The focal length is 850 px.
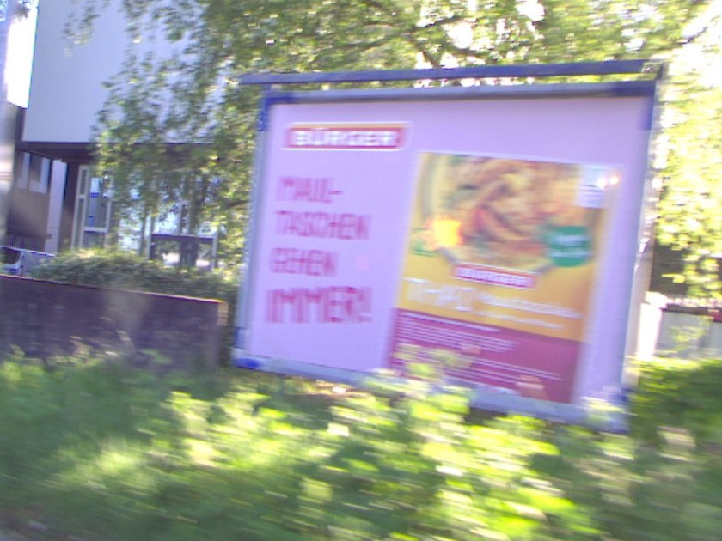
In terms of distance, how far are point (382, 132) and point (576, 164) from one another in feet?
6.02

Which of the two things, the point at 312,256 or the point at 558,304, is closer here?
the point at 558,304

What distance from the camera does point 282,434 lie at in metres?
5.21

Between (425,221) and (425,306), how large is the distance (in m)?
0.77

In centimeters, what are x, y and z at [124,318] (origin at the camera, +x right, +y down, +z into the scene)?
(-256, 49, 890)

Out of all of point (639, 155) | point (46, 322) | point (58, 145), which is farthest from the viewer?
point (58, 145)

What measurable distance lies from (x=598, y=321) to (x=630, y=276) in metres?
0.44

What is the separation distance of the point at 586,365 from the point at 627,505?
2.25 metres

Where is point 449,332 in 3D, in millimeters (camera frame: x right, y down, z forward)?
(794, 559, 8083)

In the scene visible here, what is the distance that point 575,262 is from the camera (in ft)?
25.3

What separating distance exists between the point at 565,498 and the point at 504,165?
11.2ft

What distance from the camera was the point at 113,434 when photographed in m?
5.01

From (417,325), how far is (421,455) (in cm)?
380

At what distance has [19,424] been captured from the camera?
223 inches

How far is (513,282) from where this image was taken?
7.90 metres

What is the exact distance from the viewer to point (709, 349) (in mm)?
20155

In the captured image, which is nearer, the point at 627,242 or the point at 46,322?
the point at 627,242

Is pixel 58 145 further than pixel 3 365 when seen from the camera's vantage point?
Yes

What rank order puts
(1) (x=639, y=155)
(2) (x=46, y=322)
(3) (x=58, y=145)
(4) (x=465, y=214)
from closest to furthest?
(1) (x=639, y=155), (4) (x=465, y=214), (2) (x=46, y=322), (3) (x=58, y=145)

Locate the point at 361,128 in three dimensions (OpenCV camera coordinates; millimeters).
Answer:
(-26, -1345, 8557)

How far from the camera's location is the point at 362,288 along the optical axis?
8.44 metres

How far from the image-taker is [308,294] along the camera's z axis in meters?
8.65

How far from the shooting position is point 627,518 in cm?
511
